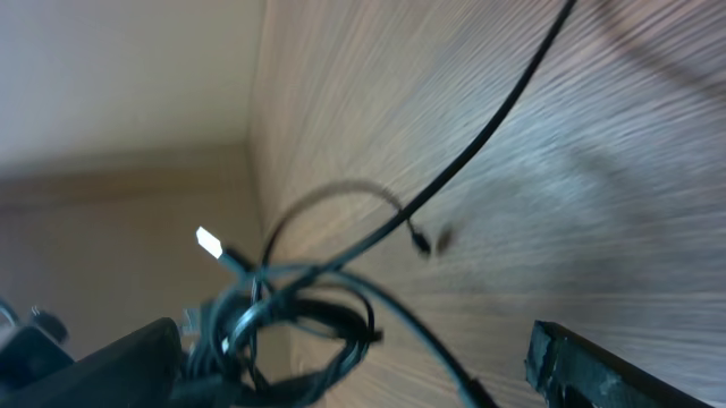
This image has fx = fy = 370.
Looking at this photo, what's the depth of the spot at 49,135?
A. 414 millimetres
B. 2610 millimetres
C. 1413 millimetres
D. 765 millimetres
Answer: D. 765 millimetres
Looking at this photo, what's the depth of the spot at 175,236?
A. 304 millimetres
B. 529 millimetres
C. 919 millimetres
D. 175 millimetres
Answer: C. 919 millimetres
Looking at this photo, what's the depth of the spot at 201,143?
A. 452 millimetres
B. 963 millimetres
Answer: B. 963 millimetres
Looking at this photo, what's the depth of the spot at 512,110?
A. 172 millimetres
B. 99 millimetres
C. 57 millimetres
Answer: A. 172 millimetres
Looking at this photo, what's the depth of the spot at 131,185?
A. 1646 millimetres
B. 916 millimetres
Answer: B. 916 millimetres
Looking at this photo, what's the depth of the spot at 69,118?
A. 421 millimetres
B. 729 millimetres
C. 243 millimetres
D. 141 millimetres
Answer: B. 729 millimetres
